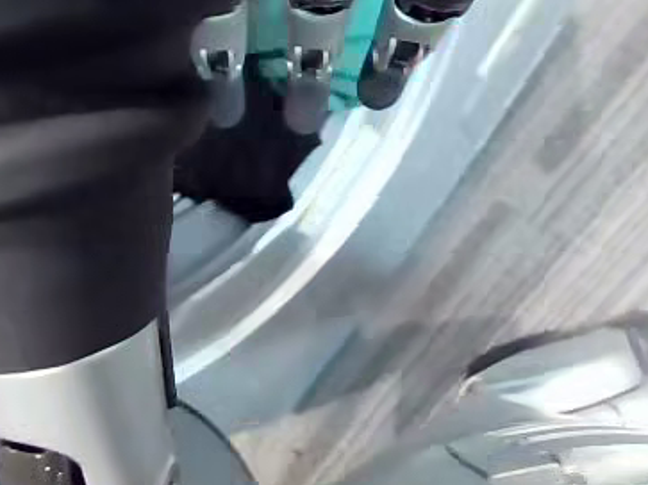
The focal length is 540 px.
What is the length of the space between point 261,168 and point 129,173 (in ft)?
0.880

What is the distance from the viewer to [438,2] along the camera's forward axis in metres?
0.118

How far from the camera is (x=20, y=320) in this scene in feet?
0.187

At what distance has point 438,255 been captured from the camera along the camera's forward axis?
62.6cm

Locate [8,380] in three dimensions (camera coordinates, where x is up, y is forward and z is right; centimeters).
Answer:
(-1.7, 6.1, -3.9)

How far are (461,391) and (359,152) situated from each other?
0.327 meters

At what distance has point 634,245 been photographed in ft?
1.838

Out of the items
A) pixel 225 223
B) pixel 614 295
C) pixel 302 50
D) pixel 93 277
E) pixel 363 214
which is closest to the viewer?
pixel 93 277

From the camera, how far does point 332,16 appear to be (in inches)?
5.21

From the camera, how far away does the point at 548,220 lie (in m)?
0.589

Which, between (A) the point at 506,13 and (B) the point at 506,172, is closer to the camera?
(A) the point at 506,13

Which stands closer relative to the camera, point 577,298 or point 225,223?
point 225,223

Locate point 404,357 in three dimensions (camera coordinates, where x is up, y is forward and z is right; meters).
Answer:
(-0.129, 0.623, 0.087)

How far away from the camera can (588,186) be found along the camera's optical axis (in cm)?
58.1

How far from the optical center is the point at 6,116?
0.047m

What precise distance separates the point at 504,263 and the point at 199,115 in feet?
1.876

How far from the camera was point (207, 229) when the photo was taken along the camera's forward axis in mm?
335

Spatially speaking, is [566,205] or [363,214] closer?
[363,214]

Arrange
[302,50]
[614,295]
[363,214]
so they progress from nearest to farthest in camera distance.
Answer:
[302,50] → [363,214] → [614,295]

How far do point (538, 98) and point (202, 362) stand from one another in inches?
17.84

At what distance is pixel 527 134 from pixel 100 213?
61.0 cm

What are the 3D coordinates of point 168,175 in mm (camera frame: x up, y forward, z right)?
(9, 67, -20)

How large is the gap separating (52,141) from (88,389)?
0.032 meters
